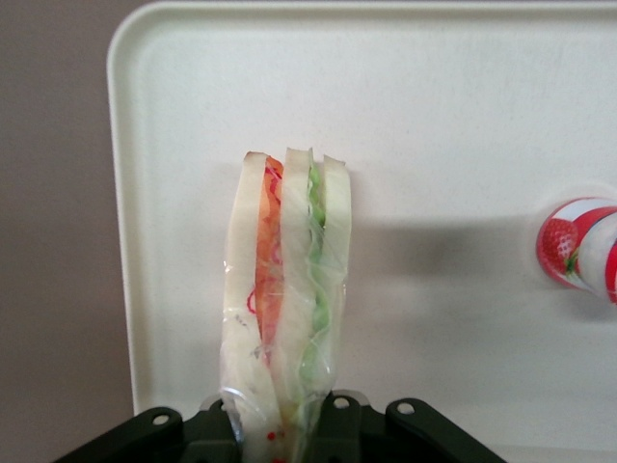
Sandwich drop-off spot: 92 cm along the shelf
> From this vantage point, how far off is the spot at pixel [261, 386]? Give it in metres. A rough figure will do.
0.11
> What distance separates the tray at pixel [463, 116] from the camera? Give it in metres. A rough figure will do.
0.19
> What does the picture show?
A wrapped sandwich sits at black gripper fingers over a pale tray, with a red-and-white strawberry-printed container at the right edge.
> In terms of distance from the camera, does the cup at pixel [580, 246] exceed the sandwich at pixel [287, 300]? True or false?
True
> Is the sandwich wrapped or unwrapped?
The sandwich is wrapped in clear plastic.
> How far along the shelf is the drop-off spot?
The drop-off spot is 92 cm along the shelf.
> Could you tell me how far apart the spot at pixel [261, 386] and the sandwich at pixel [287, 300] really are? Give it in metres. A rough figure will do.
0.03
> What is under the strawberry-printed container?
The pale tray.
